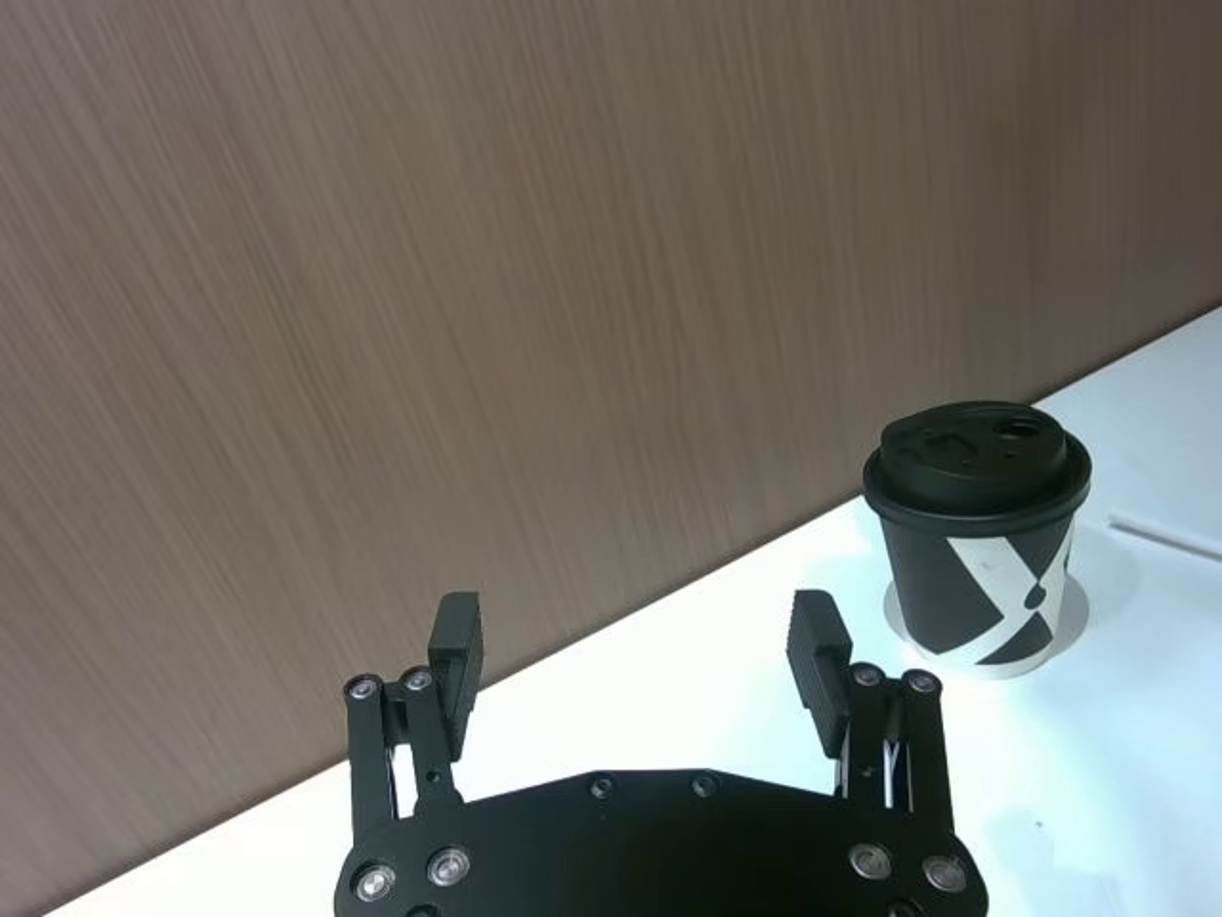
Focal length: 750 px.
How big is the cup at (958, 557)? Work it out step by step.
Actual size ≈ 12.0 cm
Edge pixels: (936, 661), (993, 402)
Size in the image = √((993 − 936)² + (661 − 402)²) = 265 px
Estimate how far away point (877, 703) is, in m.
0.150
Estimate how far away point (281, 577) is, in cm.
36.0
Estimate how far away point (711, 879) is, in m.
0.107
